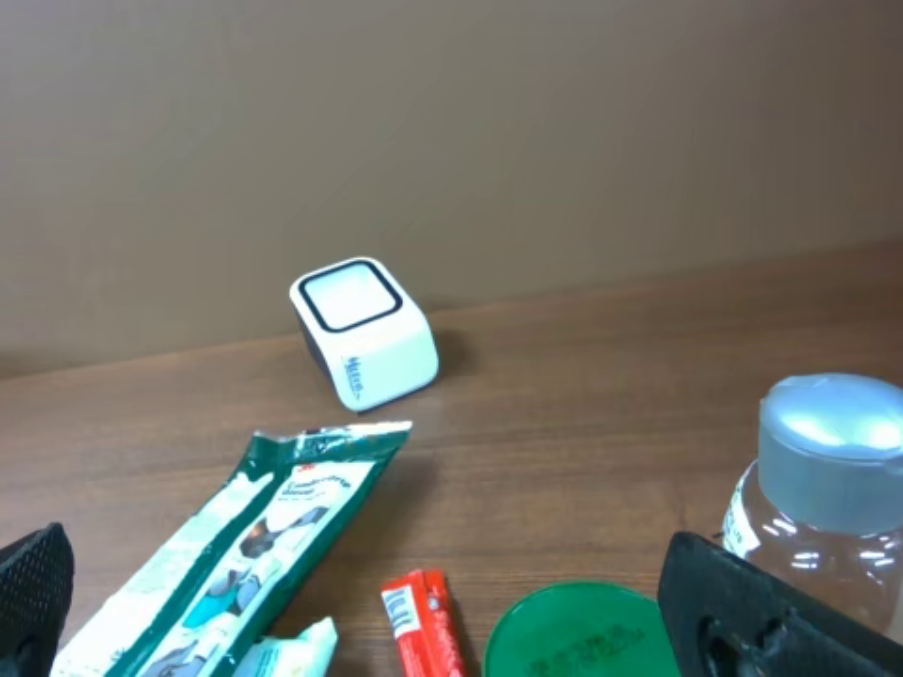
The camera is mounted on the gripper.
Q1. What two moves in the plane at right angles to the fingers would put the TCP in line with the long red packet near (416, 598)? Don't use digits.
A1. Right one inch, down seven inches.

